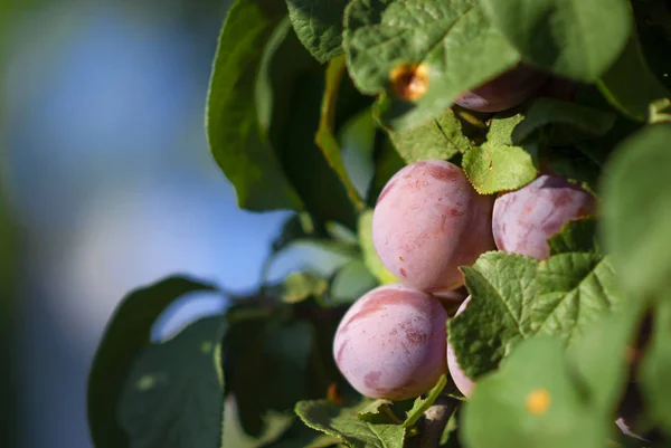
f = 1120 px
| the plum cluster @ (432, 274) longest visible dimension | 8.5 cm |
